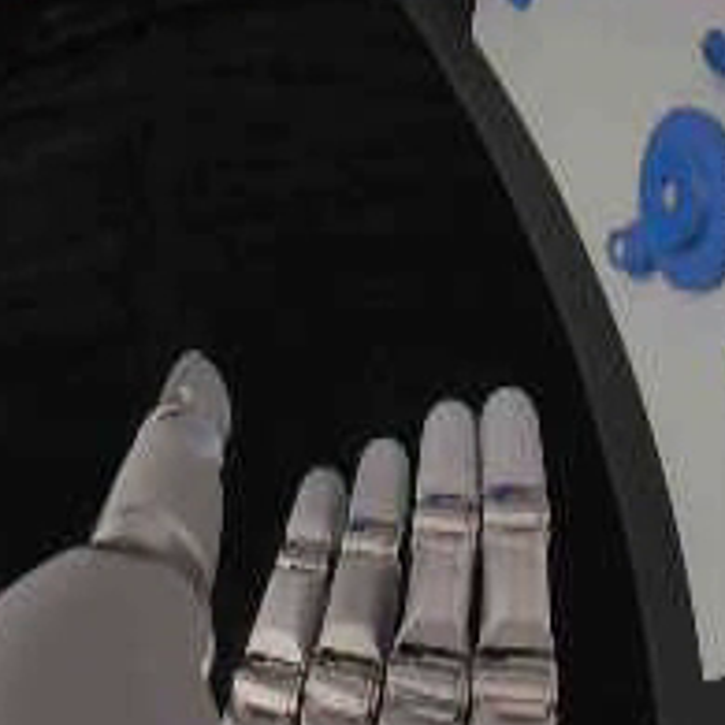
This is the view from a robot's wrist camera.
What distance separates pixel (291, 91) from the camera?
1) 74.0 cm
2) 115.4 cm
2)
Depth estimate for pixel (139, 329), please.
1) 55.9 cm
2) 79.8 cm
2)
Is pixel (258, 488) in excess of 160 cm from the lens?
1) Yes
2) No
2)
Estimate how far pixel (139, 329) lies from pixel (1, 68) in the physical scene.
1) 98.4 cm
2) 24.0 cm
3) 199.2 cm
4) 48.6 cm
1)
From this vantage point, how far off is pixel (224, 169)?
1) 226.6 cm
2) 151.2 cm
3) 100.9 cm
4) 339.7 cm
3)
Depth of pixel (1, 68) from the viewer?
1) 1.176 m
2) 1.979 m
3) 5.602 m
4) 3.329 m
1)
